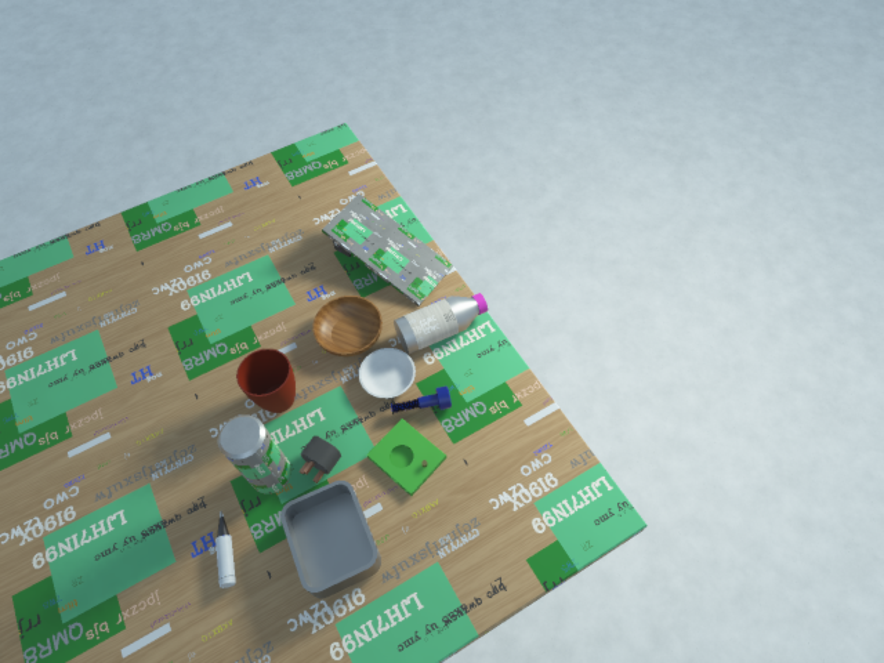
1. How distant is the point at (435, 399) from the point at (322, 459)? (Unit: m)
0.166 m
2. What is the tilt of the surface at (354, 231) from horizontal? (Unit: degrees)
17 degrees
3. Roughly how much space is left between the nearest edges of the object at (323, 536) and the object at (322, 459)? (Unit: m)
0.021 m
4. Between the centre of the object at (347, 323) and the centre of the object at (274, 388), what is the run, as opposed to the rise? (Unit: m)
0.138 m
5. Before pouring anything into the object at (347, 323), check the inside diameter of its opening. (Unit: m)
0.095 m
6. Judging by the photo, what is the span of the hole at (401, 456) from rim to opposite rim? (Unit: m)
0.031 m
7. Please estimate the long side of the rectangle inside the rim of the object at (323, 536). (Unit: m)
0.102 m
